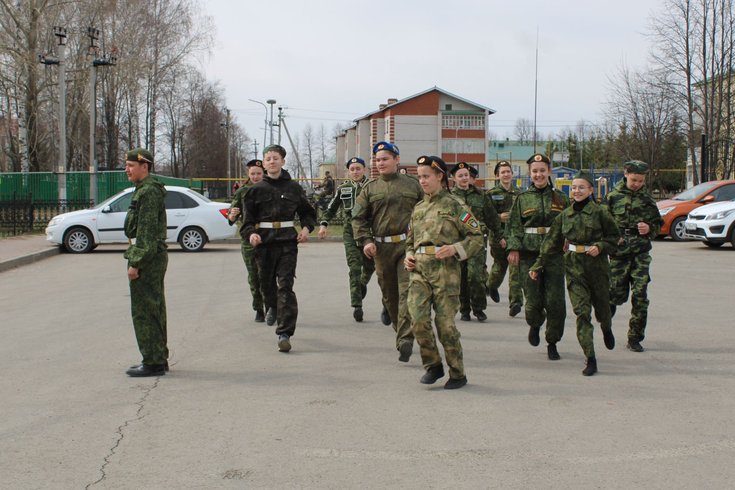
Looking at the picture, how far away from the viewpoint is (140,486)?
3943 millimetres

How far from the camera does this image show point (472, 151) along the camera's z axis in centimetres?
7229

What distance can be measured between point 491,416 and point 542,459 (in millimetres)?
879

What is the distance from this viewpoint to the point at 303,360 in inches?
276

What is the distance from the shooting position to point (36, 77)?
38812 millimetres

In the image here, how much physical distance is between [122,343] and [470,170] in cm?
473

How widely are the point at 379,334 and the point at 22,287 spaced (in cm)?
736

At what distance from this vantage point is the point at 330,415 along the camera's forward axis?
5231 millimetres

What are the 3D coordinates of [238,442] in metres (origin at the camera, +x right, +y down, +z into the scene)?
(-0.79, 1.21, 4.64)

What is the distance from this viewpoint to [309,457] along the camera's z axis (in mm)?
4394

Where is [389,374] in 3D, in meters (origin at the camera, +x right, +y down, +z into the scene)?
(0.18, 1.10, 6.44)

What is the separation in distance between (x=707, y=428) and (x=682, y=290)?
7.36 metres

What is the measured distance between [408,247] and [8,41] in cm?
3737

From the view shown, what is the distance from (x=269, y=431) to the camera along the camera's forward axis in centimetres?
486

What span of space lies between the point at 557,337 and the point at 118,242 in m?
14.5

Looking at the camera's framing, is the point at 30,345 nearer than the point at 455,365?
No

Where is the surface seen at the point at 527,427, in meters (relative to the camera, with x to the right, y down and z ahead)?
(1.03, 1.18, 4.93)

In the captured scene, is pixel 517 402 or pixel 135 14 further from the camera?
pixel 135 14

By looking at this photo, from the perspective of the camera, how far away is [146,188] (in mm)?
6372

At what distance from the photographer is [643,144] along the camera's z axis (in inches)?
1703

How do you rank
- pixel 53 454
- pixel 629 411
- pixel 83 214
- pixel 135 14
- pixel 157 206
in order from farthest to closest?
pixel 135 14, pixel 83 214, pixel 157 206, pixel 629 411, pixel 53 454

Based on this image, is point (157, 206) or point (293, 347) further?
point (293, 347)

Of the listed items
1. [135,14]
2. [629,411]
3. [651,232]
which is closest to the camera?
[629,411]
